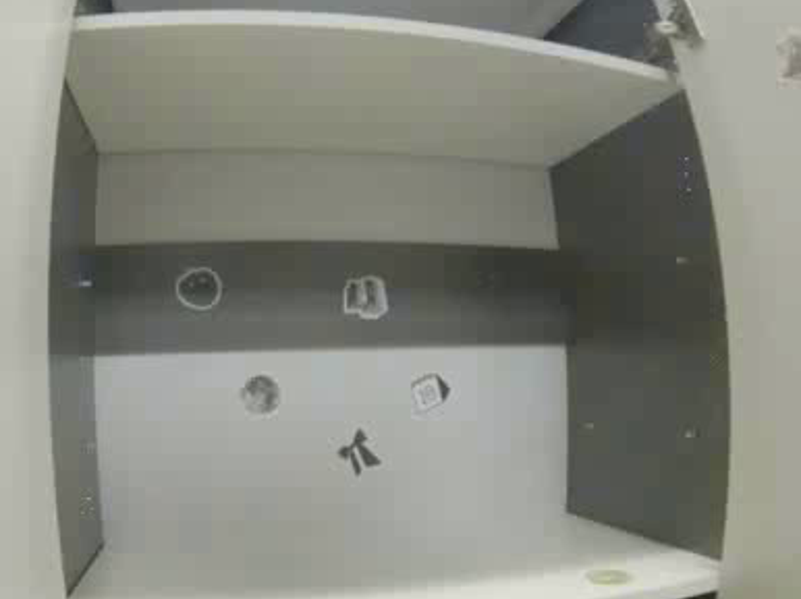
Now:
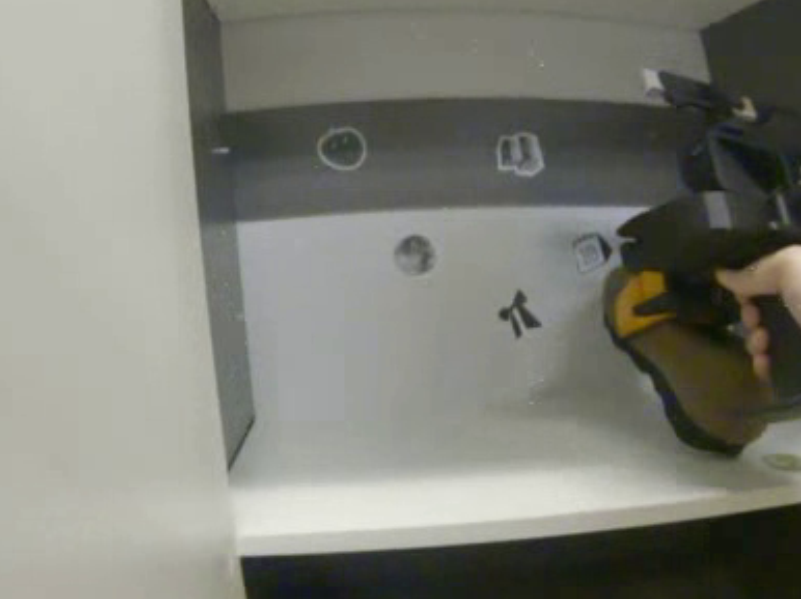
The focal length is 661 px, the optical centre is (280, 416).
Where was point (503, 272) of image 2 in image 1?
[343, 412]
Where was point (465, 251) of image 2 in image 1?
[309, 392]
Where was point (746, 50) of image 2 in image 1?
[586, 187]
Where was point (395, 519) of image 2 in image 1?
out of view
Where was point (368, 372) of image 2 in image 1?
[211, 501]
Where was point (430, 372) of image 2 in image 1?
[270, 501]
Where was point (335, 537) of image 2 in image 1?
out of view
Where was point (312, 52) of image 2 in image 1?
[180, 193]
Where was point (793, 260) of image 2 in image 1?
moved
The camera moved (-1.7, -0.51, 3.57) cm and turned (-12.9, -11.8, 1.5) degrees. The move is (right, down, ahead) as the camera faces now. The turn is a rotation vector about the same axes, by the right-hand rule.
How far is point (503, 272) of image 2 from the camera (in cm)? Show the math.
In image 1: (343, 412)
Lens distortion: too large to triangulate
Estimated depth ~ 60.8 cm
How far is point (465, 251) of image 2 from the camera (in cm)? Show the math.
In image 1: (309, 392)
Lens distortion: too large to triangulate
Estimated depth ~ 60.9 cm
